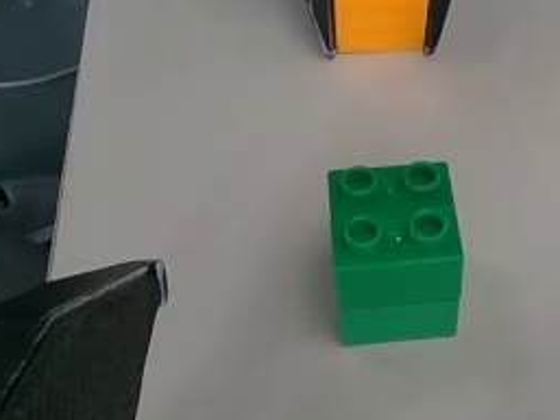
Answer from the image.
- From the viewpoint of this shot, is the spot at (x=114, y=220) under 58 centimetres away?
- Yes
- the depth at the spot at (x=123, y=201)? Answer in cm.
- Around 26.1 centimetres
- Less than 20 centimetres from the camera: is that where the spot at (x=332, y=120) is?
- No
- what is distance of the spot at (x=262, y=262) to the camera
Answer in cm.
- Around 24.2 centimetres
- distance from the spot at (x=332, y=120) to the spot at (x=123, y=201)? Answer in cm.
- Around 6.8 centimetres
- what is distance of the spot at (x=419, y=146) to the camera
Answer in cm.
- Around 26.1 centimetres
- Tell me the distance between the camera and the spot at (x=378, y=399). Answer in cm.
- Around 21.1 centimetres
